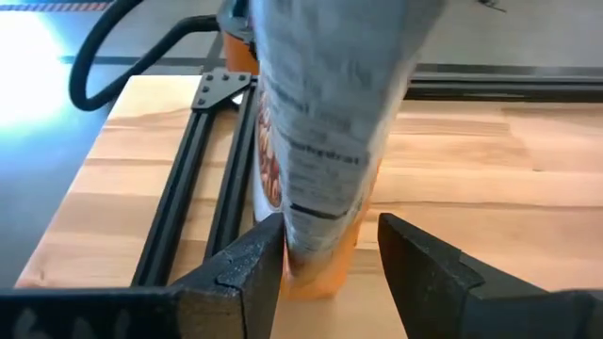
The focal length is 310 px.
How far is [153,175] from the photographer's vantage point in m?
0.32

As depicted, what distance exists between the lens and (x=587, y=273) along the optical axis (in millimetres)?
251

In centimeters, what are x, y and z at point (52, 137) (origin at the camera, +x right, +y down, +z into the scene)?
(-129.3, -18.1, 154.9)

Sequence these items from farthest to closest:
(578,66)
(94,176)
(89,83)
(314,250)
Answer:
(89,83), (578,66), (94,176), (314,250)

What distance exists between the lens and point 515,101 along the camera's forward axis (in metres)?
0.35

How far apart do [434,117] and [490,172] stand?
0.280 ft

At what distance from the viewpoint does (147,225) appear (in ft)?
0.96

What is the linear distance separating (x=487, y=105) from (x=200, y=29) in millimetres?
1439

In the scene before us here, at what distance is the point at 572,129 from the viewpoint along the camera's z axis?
0.33 meters

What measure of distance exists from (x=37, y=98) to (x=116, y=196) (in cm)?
198.4

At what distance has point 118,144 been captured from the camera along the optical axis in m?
0.35

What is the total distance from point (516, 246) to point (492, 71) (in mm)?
1641

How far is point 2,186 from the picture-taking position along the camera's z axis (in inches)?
55.15

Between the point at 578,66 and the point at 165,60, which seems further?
the point at 165,60

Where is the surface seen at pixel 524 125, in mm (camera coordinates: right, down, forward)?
(244, -52, 335)

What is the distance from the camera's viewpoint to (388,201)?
0.29 metres

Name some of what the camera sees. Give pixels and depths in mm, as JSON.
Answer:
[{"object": "cereal box", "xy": [320, 141], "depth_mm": 66}]

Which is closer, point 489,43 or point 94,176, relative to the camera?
point 94,176
